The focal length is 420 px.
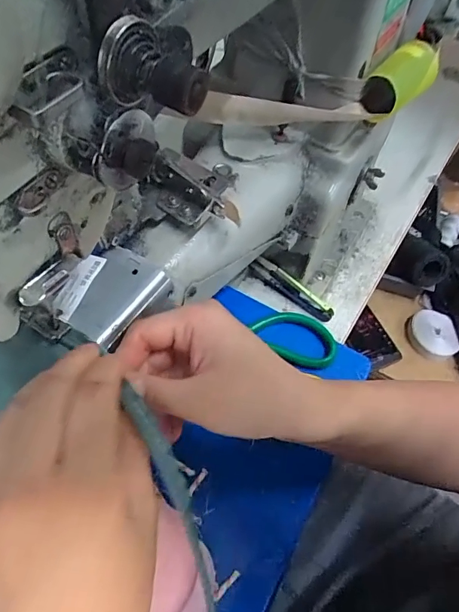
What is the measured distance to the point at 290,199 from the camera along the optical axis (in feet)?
1.256

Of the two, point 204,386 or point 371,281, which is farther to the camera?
point 371,281

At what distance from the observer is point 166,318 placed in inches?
10.06

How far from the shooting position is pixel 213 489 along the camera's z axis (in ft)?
1.234

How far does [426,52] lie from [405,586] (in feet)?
1.645

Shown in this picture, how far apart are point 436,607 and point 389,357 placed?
0.381 metres

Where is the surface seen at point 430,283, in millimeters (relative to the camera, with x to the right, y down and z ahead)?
(352, -39, 746)

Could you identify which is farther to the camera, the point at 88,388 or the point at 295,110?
the point at 295,110

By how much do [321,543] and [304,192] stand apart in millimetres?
386

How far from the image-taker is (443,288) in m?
0.785

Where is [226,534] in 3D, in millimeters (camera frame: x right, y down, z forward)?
(-3, 195, 363)

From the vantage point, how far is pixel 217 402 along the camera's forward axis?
23.3 centimetres

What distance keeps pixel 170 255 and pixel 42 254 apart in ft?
0.452

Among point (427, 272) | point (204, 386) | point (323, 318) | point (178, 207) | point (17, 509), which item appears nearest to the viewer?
point (17, 509)

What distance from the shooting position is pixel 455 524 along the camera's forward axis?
437 millimetres

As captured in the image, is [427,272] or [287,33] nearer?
[287,33]

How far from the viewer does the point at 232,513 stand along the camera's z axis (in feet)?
1.214

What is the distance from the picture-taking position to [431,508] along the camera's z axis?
45.0 cm

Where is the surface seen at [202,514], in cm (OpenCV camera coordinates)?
(-2.4, 18.1, 36.7)

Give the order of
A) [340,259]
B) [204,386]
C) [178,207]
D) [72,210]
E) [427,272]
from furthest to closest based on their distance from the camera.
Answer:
1. [427,272]
2. [340,259]
3. [178,207]
4. [204,386]
5. [72,210]

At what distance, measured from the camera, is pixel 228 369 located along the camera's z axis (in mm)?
242

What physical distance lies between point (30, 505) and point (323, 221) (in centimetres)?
33.4

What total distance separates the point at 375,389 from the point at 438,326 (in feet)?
1.737
